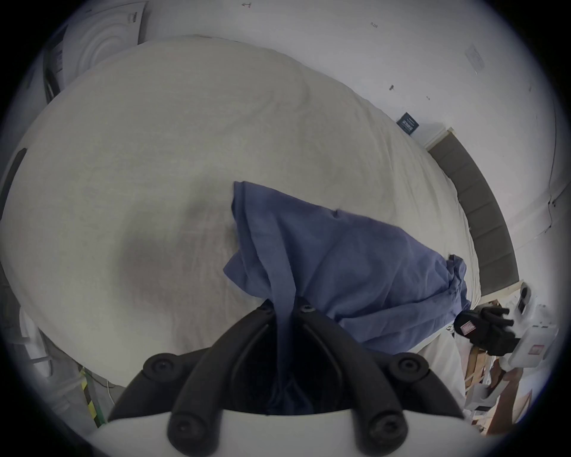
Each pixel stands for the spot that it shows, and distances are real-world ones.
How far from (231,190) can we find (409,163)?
0.57 meters

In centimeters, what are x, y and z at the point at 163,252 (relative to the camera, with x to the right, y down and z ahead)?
(-9.3, 1.7, 10.6)

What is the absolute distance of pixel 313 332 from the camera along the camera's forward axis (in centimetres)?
6.8

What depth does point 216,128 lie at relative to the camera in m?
0.17

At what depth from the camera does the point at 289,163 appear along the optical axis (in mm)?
188

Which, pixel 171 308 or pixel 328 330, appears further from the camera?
pixel 171 308

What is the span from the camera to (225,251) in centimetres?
12.7

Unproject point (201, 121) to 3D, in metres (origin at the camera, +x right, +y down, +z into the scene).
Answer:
(-0.102, -0.132, 0.163)

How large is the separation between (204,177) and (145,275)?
9.8 centimetres

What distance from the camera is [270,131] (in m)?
0.20

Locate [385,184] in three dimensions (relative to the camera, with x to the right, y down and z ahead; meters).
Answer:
(0.187, -0.085, 0.276)

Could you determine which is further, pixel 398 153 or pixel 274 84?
pixel 398 153

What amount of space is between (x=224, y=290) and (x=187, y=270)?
3.2cm

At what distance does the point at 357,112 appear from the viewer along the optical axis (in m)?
0.41

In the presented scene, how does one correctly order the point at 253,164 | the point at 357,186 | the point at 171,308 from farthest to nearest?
1. the point at 357,186
2. the point at 253,164
3. the point at 171,308

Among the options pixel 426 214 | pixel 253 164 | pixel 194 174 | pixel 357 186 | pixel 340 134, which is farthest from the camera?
pixel 426 214

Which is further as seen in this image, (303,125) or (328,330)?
(303,125)

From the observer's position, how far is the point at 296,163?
7.59 inches

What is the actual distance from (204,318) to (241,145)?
0.570ft

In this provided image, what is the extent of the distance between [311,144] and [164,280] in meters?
0.24

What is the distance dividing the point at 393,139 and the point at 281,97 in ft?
1.45

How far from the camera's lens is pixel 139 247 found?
98 mm

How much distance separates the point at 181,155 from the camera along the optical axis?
0.452ft
